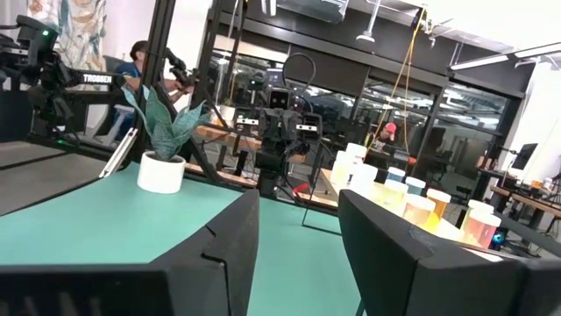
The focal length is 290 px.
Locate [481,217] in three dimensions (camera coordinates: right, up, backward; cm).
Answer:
(25.2, -7.5, -35.1)

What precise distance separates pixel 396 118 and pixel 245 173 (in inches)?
154.71

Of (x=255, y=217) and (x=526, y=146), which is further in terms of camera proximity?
(x=526, y=146)

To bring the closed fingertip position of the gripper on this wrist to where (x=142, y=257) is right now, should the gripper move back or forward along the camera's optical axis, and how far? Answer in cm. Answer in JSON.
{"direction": "forward", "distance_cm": 30.3}

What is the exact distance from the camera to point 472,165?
436.9 centimetres

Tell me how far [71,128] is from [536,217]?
435.0cm

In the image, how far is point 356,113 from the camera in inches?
167.18

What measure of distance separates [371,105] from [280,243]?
4010 millimetres

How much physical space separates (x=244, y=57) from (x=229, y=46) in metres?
0.556

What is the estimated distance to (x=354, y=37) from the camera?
3.926 meters

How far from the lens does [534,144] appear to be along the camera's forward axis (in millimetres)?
3407

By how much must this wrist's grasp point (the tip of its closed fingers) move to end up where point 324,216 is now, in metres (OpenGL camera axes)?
(0.113, -0.140, -0.654)

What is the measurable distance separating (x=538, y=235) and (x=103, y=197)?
12.760ft

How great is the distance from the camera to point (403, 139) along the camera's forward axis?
4.329m

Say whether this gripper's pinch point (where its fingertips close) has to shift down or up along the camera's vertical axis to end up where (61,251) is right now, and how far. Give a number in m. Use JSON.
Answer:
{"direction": "down", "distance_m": 0.108}

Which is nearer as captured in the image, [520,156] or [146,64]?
[146,64]

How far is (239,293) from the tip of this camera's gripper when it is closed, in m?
0.045

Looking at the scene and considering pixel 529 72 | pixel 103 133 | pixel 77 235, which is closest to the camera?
pixel 77 235

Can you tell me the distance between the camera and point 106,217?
49.0cm

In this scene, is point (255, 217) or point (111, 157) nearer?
point (255, 217)

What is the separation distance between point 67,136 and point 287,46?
3556 millimetres

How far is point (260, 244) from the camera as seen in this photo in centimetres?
53.8

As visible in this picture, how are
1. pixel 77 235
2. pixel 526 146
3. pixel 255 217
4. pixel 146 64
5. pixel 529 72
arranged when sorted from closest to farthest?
pixel 255 217
pixel 77 235
pixel 146 64
pixel 526 146
pixel 529 72

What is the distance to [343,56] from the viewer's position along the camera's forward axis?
13.081ft

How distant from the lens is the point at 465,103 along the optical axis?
13.726 ft

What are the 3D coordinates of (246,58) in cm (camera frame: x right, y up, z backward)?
(-43.2, 134.8, -392.6)

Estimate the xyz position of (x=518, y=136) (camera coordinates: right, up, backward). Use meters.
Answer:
(3.210, 0.269, -3.781)
